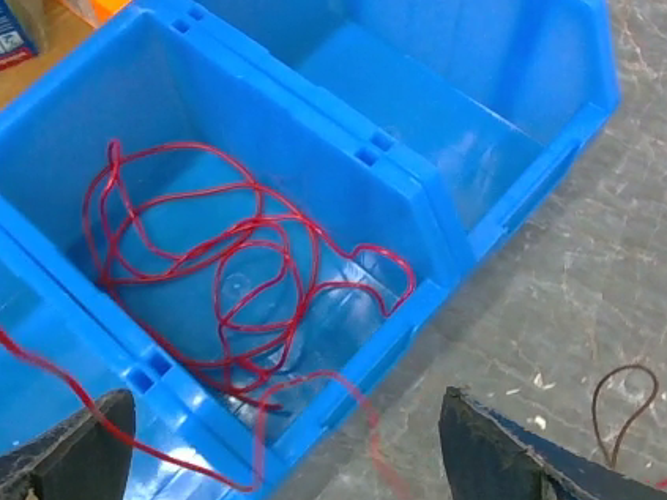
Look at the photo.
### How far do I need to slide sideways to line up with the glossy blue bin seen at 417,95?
My estimate is 9.5 centimeters right.

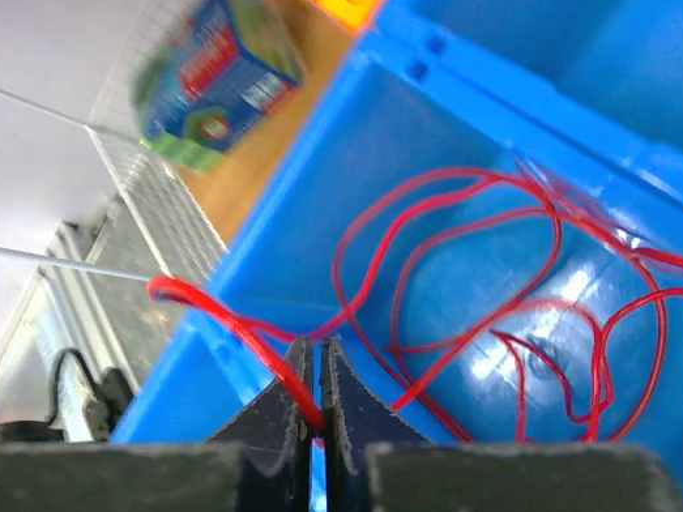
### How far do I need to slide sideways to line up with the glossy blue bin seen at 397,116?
My estimate is 3.8 centimeters right.

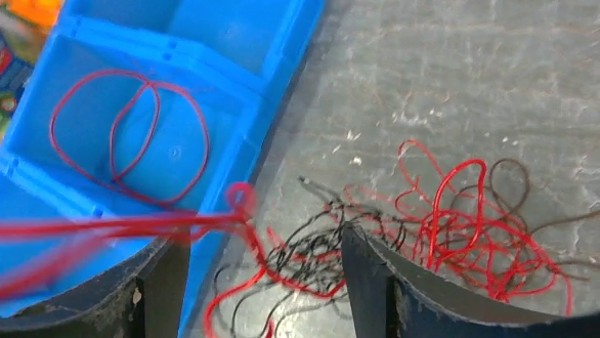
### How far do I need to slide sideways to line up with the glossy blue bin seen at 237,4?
My estimate is 3.1 centimeters left.

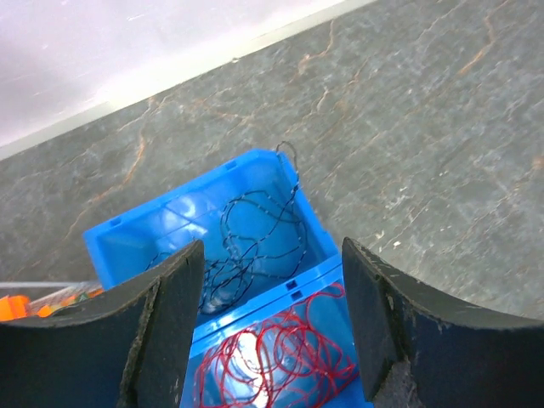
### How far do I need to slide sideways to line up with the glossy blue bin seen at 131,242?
My estimate is 17.6 centimeters left.

